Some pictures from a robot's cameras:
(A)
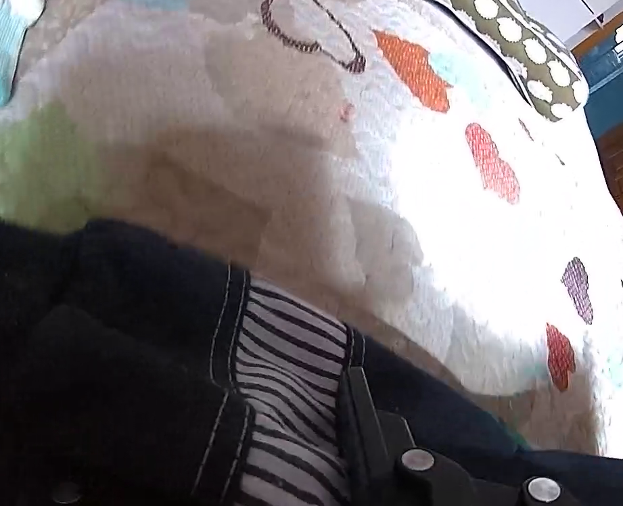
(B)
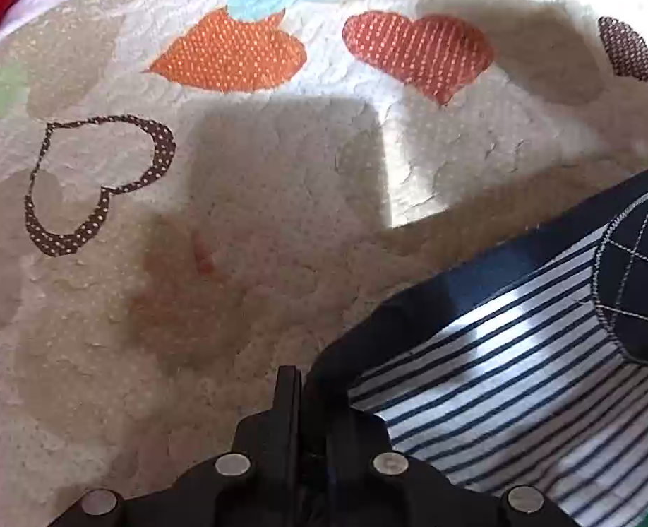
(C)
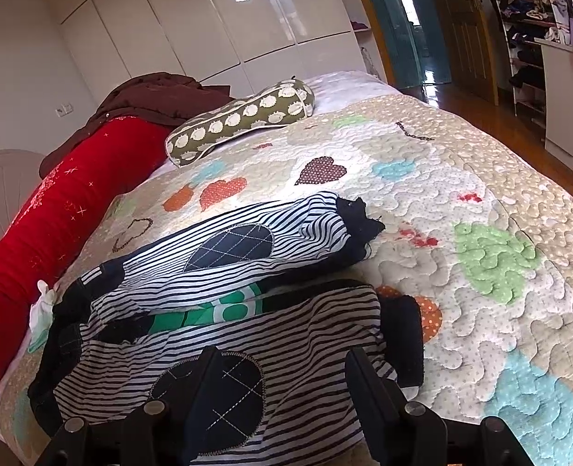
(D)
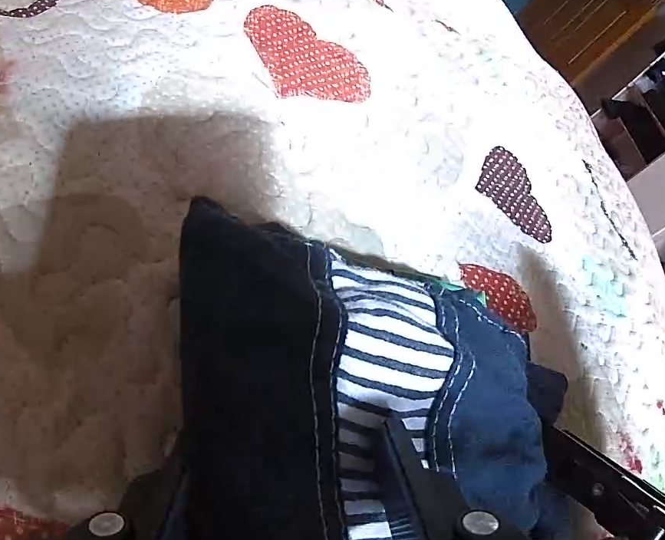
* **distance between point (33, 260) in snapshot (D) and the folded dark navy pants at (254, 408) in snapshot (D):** 96 mm
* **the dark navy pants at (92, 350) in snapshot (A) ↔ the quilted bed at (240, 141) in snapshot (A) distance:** 157 mm
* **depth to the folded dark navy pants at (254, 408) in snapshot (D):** 100 mm
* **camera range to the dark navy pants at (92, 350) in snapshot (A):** 87 mm
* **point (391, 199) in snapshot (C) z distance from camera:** 286 mm
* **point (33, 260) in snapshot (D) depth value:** 135 mm
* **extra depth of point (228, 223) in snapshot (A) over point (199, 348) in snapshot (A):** 83 mm
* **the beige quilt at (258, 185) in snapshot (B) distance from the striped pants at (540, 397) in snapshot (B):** 151 mm
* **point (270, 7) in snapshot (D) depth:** 278 mm
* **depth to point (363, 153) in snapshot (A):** 272 mm
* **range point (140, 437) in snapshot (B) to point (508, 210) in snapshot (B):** 181 mm
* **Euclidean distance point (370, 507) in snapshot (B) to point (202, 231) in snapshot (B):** 149 mm
